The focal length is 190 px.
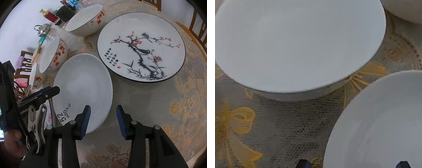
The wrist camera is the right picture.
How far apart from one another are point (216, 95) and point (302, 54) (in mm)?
95

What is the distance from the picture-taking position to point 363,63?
10.7cm

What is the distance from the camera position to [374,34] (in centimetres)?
12.0

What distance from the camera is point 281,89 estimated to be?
0.10 m

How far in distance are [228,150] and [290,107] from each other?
0.229 feet

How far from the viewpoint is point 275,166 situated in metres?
0.14

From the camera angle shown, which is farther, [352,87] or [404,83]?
[352,87]

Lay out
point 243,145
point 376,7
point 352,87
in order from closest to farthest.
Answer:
point 376,7, point 243,145, point 352,87

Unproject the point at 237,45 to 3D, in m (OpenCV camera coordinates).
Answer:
(-0.059, -0.030, 0.128)

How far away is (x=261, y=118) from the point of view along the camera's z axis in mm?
160

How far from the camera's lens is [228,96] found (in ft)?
0.55

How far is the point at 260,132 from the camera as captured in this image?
6.11 inches

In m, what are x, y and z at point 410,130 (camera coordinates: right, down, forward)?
(0.081, 0.040, 0.149)

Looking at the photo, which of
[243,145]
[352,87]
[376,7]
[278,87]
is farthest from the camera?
[352,87]

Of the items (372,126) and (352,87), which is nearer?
(372,126)

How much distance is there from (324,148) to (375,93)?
0.201 feet

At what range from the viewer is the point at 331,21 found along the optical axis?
0.15 metres

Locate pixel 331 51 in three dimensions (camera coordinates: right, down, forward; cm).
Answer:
(1.0, -2.6, 14.4)

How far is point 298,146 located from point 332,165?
0.04 meters

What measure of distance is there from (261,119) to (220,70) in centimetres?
7.2

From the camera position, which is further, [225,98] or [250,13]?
[225,98]

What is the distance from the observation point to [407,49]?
192 millimetres

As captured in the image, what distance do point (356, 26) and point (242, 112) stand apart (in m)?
0.12
